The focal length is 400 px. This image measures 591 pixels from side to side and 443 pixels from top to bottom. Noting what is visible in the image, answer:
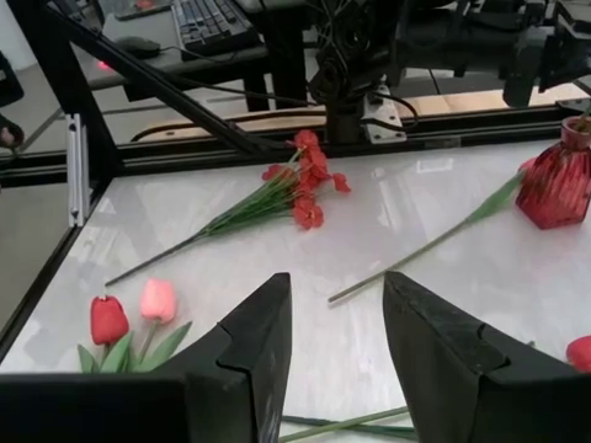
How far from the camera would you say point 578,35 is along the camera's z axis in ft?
1.059

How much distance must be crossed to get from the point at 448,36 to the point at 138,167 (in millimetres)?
462

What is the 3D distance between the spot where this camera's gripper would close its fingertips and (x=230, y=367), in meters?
0.055

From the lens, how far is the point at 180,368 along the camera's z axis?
58 mm

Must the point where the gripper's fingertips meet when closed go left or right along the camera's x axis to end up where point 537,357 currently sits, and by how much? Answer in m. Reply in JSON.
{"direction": "right", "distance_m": 0.026}

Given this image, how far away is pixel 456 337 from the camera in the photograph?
6.8 centimetres

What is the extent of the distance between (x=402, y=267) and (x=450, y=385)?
356 millimetres

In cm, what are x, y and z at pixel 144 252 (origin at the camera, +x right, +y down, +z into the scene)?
(-17.9, 3.7, 47.5)

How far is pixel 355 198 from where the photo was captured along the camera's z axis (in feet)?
1.661

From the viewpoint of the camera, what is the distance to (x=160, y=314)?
379 millimetres

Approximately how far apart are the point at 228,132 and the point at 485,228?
1.172 feet

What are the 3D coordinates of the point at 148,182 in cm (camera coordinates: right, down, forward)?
(-21.8, -5.8, 59.2)

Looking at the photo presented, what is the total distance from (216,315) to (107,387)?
14.62 inches

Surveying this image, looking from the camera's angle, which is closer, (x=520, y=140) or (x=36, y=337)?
(x=36, y=337)

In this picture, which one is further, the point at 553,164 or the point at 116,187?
the point at 116,187

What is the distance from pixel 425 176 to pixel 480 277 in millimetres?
179

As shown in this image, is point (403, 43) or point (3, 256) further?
point (3, 256)

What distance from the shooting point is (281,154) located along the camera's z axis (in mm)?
576

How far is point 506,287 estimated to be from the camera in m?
0.377

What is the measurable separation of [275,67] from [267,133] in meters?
0.256

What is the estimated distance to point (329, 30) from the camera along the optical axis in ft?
1.498

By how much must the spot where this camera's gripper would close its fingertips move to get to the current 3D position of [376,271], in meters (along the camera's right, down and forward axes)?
(0.072, 0.033, 0.303)

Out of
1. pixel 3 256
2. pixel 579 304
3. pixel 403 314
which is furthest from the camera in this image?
pixel 3 256

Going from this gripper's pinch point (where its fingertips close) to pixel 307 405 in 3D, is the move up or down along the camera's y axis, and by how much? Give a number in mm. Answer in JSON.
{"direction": "down", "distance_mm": 127}

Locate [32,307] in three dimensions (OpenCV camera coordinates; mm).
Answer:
(-282, 92, 426)

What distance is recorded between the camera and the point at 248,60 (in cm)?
78.3

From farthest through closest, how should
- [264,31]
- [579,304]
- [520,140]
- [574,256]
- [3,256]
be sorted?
[3,256] → [264,31] → [520,140] → [574,256] → [579,304]
